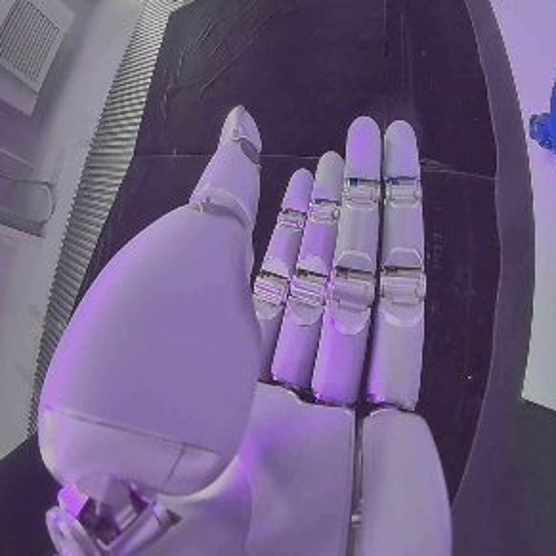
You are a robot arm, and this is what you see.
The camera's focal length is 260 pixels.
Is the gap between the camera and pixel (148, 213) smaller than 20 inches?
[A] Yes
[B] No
[B] No

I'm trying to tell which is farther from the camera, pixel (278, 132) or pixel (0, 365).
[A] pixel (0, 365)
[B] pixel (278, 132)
[A] pixel (0, 365)

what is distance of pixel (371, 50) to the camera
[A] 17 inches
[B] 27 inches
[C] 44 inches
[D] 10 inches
[B] 27 inches

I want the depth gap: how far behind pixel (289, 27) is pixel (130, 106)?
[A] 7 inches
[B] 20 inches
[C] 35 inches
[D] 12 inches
[D] 12 inches

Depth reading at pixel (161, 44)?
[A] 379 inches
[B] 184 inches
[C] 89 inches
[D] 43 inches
[D] 43 inches

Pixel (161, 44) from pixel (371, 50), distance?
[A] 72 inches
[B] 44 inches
[B] 44 inches

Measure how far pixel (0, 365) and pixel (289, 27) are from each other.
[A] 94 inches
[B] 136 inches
[A] 94 inches

